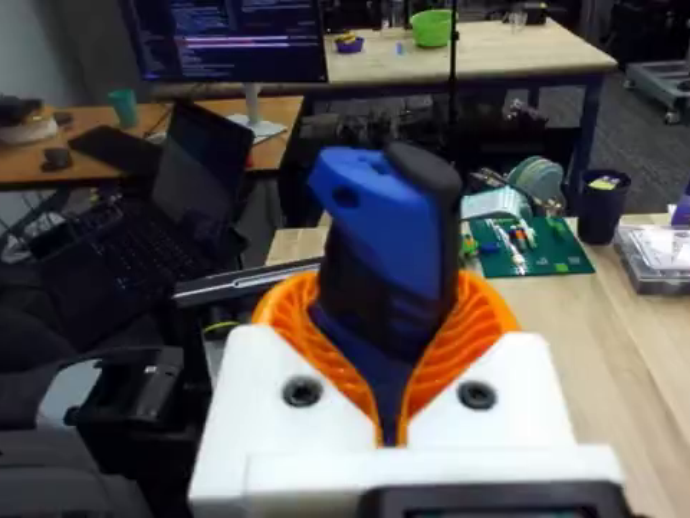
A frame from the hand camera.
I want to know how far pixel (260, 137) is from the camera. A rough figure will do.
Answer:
1.6 m
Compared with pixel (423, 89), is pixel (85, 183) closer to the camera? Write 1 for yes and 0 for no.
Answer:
1
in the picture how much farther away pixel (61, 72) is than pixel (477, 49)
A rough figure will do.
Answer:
1.0 m
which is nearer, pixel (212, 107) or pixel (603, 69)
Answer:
pixel (212, 107)
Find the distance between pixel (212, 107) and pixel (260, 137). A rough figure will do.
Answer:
0.4 m
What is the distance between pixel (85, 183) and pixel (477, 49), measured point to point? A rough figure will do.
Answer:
1.9 m
